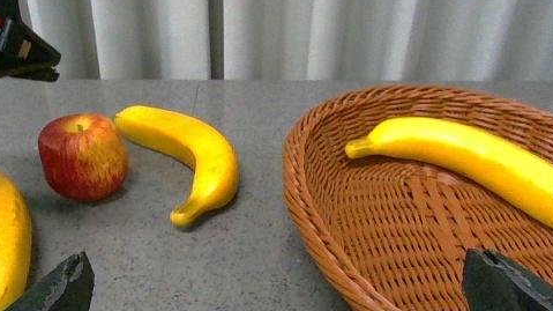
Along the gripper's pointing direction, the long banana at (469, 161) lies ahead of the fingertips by 25.1 centimetres.
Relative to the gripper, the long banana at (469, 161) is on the right.
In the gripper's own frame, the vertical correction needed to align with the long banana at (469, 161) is 12.0 centimetres down.
